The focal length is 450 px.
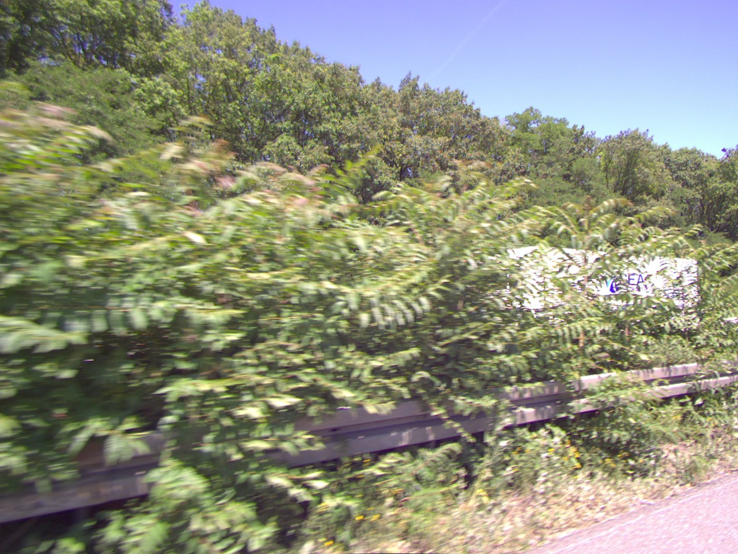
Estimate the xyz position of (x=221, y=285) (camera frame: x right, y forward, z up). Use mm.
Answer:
(-819, 2597, -45)

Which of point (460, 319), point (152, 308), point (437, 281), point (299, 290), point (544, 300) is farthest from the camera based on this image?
point (544, 300)

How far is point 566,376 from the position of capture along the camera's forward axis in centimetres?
350

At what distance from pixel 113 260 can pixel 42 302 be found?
34 cm

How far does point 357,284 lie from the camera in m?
2.66

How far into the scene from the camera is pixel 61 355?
2.24 metres

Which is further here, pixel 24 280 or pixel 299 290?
pixel 299 290

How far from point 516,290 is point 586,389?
128 cm

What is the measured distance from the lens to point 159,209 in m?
2.24

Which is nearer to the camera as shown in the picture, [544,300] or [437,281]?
[437,281]

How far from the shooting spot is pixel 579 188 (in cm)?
4936

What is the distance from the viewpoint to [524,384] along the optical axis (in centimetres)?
340

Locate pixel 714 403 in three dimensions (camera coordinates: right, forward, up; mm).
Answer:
(3513, 4400, -1239)

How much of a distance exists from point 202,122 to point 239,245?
0.63 metres

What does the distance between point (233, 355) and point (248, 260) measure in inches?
21.4

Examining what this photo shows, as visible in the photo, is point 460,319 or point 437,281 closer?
point 460,319

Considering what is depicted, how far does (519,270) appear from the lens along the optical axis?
3172 mm

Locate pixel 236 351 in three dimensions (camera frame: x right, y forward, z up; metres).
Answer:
(-0.69, 2.43, -0.38)

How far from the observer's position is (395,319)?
9.81 feet

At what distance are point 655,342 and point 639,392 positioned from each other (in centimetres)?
184

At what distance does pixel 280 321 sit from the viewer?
232cm

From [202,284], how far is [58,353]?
67 cm

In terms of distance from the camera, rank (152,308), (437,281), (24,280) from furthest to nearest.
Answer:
(437,281) > (152,308) > (24,280)
